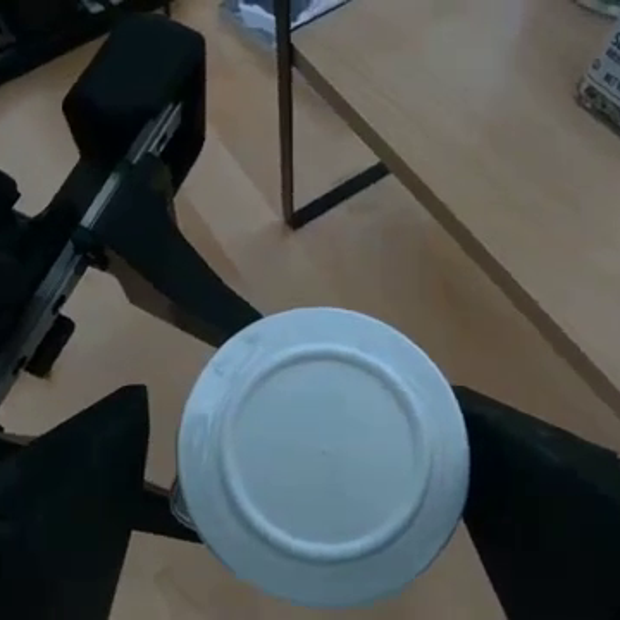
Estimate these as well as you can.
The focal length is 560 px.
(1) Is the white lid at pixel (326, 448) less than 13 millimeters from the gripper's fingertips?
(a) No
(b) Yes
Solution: a
